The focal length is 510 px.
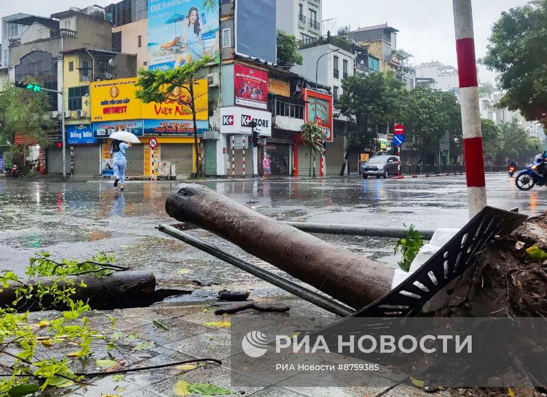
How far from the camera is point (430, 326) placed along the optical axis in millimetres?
1919

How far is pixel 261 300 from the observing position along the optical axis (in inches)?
130

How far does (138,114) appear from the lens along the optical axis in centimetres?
3218

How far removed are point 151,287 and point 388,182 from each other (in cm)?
2101

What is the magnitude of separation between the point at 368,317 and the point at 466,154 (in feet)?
3.52

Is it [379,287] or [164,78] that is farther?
[164,78]

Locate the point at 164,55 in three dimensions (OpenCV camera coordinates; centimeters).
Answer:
(-753, -991, 3475)

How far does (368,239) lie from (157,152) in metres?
28.1

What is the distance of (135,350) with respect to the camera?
2.27 m

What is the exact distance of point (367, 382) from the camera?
1.93 metres

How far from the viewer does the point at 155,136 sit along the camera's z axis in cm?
3236

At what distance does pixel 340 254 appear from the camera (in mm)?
2349

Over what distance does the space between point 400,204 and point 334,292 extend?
8.74 m

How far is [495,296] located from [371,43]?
194 ft

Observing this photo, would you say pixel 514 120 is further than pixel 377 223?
Yes

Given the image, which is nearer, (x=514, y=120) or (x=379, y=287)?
(x=379, y=287)

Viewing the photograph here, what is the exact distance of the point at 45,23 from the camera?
4207cm

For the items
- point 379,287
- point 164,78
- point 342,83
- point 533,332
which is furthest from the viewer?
point 342,83

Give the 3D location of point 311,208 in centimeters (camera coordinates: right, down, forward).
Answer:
(71, 18, 978)

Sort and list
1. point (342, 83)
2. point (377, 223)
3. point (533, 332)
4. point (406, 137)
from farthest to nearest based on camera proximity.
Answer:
point (406, 137), point (342, 83), point (377, 223), point (533, 332)

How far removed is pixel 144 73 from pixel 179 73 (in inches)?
82.9

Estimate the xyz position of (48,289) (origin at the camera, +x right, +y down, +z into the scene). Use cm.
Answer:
(-116, 47, 265)

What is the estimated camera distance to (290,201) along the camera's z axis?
1145 cm
